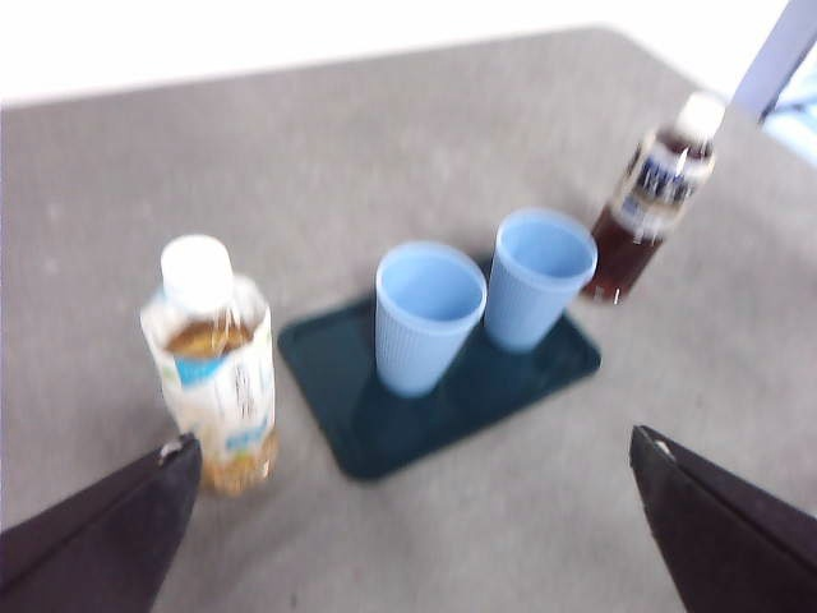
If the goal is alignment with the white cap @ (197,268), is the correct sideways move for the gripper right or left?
Left
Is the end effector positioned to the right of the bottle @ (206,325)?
Yes
